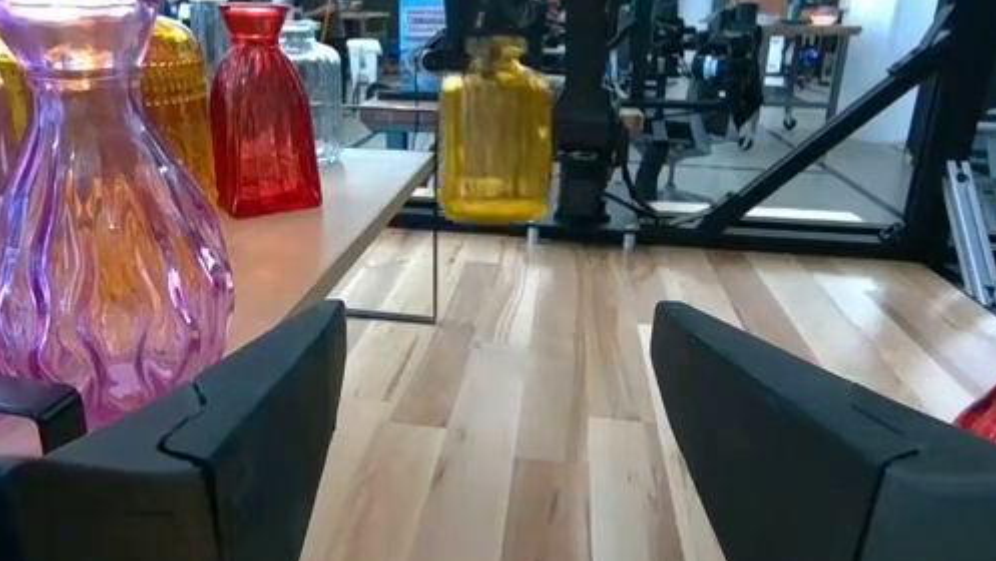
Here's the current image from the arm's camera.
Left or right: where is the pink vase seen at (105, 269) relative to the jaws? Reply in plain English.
Left, no doubt.
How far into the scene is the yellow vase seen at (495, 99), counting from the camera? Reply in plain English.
Around 0.336 m.
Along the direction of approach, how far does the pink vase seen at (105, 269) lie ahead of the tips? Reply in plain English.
The pink vase seen at (105, 269) is 0.042 m ahead.
